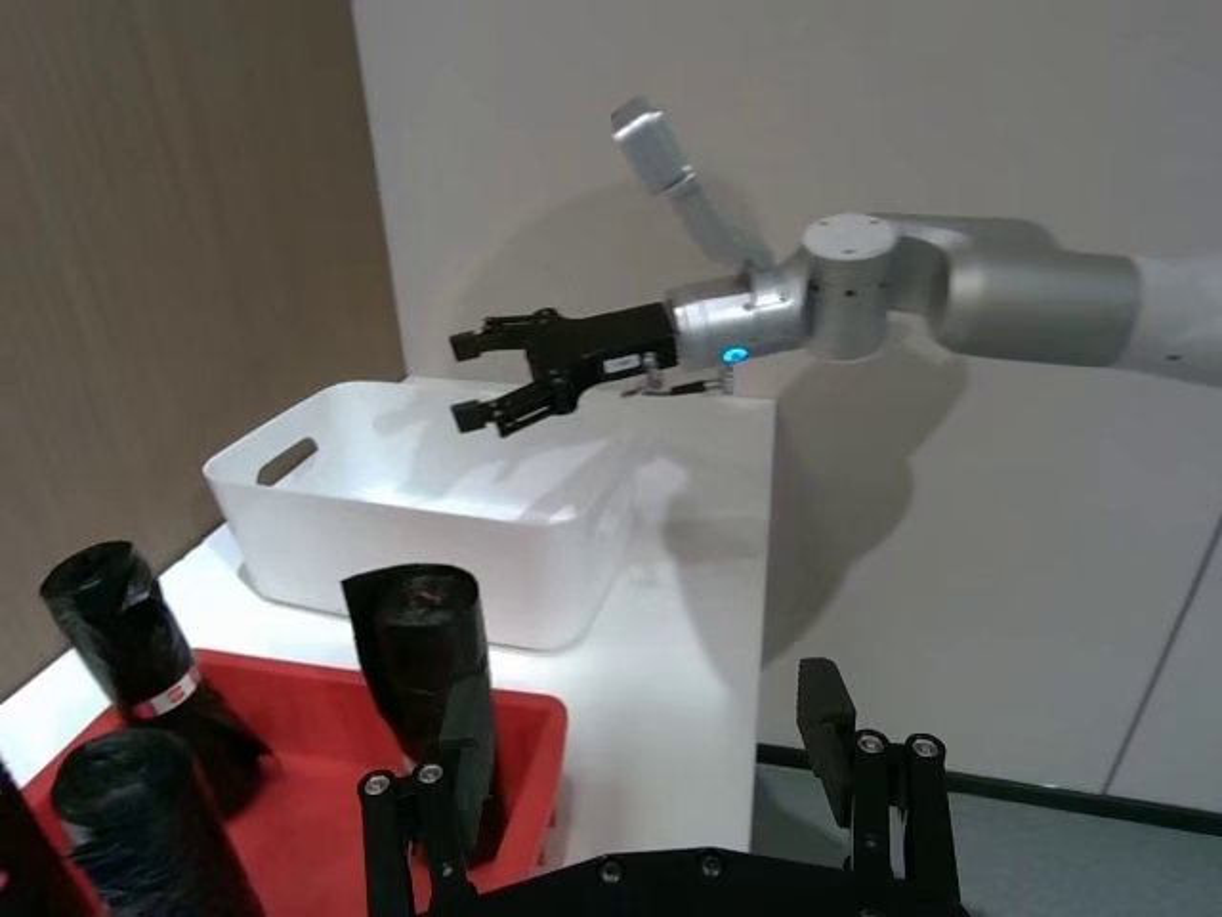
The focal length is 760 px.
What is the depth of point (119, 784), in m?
0.24
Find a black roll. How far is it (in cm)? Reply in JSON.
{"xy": [104, 600], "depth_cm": 33.8}
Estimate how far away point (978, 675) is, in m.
1.10
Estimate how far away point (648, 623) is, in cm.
57.0
